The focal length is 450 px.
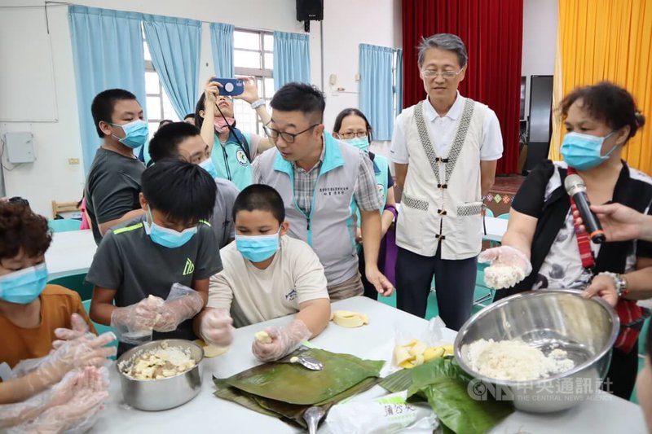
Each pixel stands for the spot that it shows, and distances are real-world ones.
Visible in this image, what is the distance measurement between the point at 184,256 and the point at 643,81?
5245mm

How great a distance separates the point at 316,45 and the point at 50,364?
649cm

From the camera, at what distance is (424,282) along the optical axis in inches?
88.6

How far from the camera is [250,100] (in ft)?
9.00

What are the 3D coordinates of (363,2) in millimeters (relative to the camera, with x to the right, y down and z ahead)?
(615, -3492, 7246)

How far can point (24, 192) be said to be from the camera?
477 centimetres

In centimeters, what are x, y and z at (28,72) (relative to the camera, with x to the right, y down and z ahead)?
(-307, -149, 461)

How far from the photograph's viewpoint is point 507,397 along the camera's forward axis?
1012 millimetres

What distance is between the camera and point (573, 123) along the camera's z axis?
53.5 inches

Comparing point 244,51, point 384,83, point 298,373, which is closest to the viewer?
point 298,373

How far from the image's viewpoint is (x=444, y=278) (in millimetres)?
2182

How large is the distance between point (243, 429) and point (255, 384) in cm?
14

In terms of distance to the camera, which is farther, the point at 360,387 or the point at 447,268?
the point at 447,268

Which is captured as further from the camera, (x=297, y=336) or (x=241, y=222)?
(x=241, y=222)

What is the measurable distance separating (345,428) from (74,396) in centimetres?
59

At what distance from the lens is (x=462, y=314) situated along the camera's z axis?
220cm

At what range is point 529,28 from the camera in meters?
7.10

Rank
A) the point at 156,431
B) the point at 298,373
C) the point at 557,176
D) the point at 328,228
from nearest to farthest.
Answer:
the point at 156,431
the point at 298,373
the point at 557,176
the point at 328,228

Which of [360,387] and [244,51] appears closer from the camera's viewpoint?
[360,387]

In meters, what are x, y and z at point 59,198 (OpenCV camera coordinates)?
(-2.96, -0.21, 4.96)

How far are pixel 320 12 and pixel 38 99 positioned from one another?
3756mm

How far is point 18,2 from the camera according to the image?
4469 mm

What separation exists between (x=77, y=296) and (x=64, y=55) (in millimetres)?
4455
